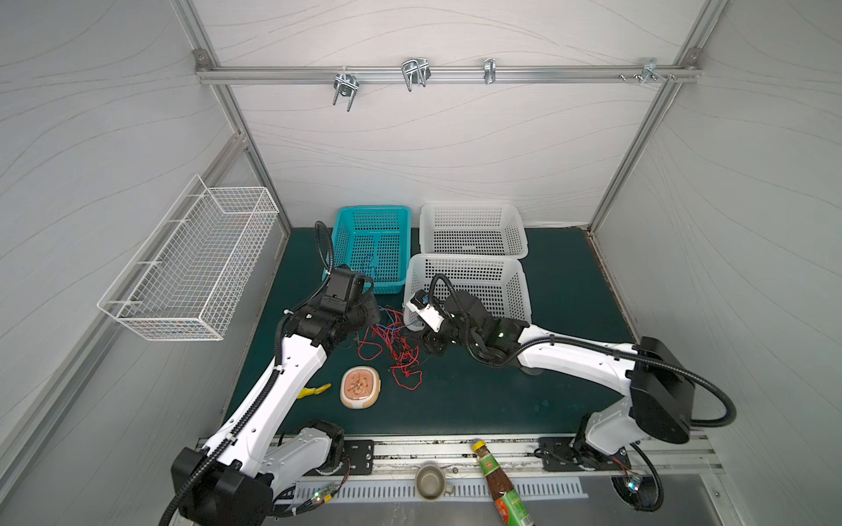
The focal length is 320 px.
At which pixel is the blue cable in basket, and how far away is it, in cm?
(379, 262), 113.4 cm
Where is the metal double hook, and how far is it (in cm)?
(416, 71), 78.7 cm
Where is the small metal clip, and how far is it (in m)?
(490, 74), 0.800 m
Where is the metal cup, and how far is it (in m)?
(431, 485), 0.712 m
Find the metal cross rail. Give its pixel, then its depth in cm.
(204, 75), 78.9 cm
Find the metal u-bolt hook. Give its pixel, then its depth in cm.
(346, 83), 83.3 cm
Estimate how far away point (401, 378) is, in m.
0.860
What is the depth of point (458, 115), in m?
0.909
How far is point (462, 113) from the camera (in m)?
0.902
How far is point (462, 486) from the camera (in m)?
0.719
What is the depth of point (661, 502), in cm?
69.2
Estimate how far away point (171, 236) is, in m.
0.664
